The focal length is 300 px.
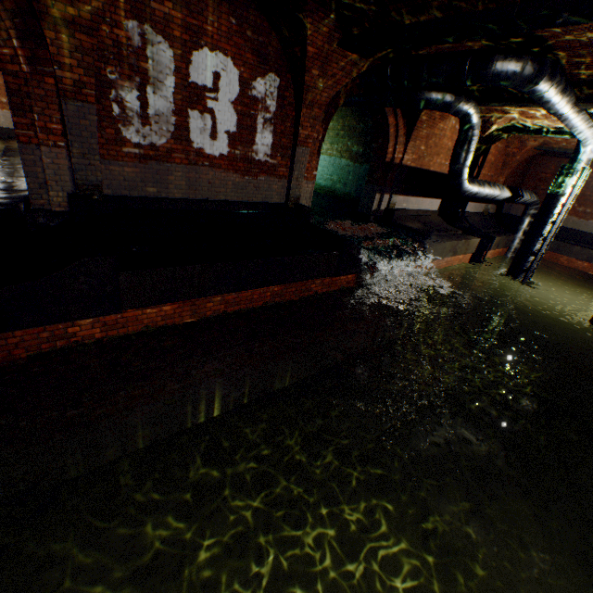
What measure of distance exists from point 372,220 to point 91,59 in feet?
30.8

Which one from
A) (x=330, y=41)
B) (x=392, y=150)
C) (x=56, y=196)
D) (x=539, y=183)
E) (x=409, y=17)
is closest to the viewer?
(x=409, y=17)

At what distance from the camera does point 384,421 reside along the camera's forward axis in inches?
375

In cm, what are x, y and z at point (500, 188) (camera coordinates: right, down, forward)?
(809, -427, 1174)

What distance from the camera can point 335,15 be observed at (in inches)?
224

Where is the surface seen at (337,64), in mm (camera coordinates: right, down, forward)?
(964, -5428, 6934)

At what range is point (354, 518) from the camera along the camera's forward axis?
23.1ft

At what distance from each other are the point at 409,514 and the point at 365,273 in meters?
6.27

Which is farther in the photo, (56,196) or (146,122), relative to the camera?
(146,122)

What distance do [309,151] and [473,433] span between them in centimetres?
1044

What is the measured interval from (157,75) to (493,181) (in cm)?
1820

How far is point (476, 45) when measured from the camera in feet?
20.7

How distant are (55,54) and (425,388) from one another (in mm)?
13138

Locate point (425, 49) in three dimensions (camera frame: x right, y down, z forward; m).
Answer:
(3.01, -5.76, 6.91)

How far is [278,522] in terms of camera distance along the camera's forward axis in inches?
258

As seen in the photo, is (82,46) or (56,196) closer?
(82,46)

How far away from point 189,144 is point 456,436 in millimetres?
11540

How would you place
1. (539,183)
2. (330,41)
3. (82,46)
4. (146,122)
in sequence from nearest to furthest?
(82,46) < (146,122) < (330,41) < (539,183)

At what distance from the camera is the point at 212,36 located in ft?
19.4

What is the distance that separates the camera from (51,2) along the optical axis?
4.23 metres

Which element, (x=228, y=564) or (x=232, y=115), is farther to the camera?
(x=232, y=115)

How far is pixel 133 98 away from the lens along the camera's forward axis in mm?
5594

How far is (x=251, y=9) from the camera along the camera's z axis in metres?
6.12
